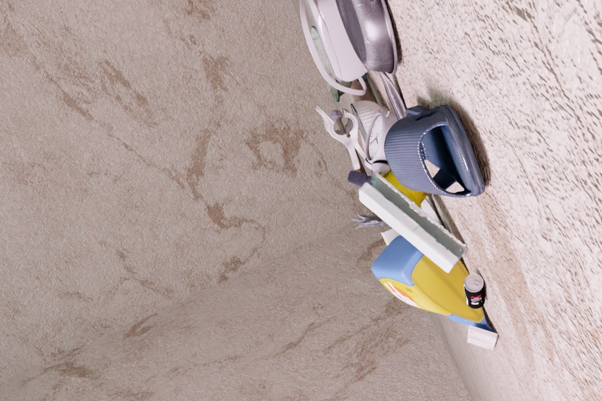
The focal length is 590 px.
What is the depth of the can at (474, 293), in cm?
93.9
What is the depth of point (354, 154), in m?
1.354
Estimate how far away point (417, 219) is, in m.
0.941
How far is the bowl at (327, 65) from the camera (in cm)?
119.5
